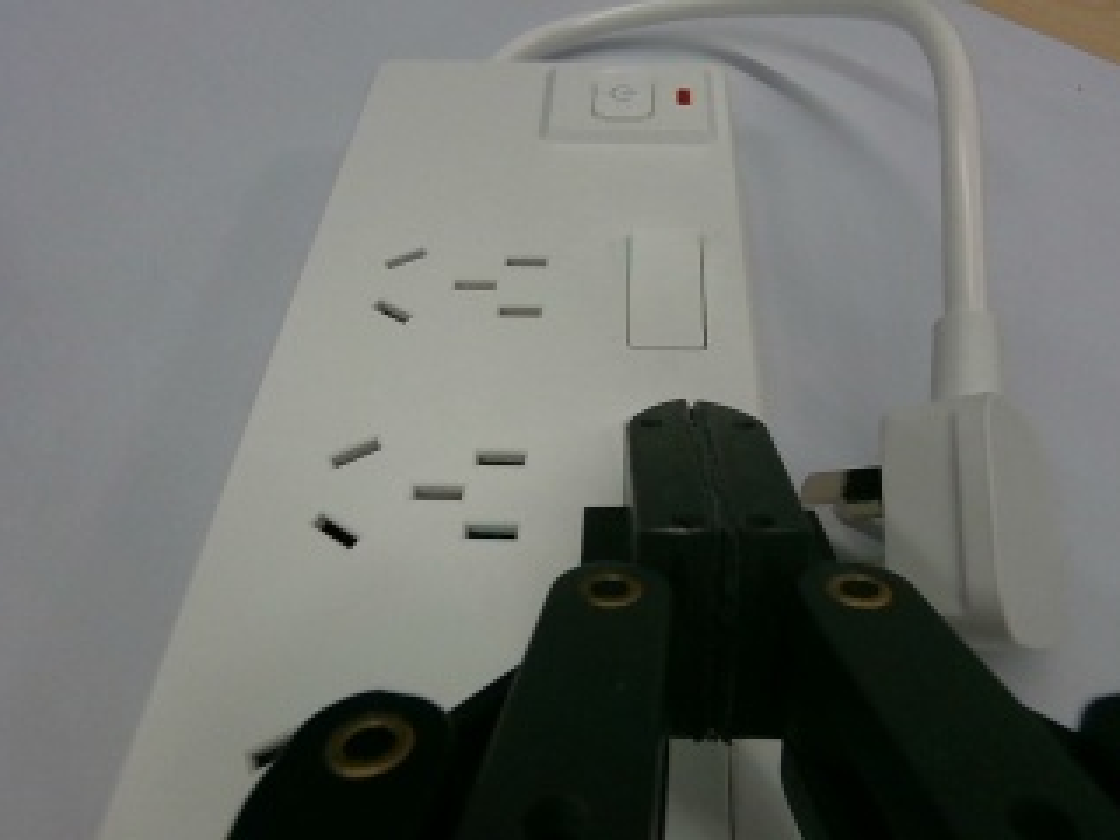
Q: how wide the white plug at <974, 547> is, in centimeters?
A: about 2.5 centimeters
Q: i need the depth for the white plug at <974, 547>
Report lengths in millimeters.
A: about 102 millimeters
